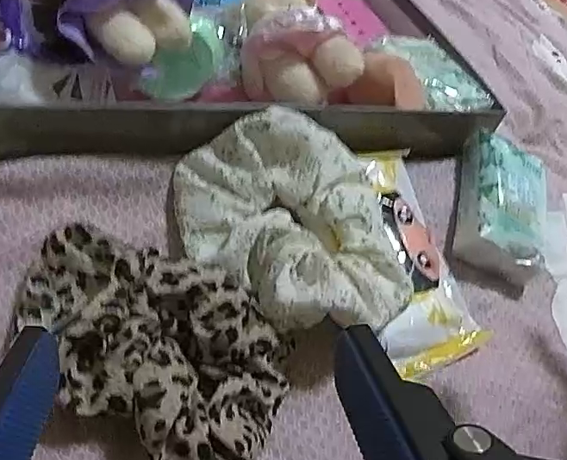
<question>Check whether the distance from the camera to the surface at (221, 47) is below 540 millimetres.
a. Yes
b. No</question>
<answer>a</answer>
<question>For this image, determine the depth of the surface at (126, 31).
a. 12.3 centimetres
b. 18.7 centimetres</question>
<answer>b</answer>
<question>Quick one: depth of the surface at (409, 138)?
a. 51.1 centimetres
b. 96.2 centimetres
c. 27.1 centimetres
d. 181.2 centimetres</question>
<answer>c</answer>
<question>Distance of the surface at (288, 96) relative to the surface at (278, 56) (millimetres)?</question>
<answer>21 millimetres</answer>
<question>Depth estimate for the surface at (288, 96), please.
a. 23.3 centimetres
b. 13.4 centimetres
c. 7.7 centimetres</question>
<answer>a</answer>
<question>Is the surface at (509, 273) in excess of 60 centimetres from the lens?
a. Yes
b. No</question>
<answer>b</answer>
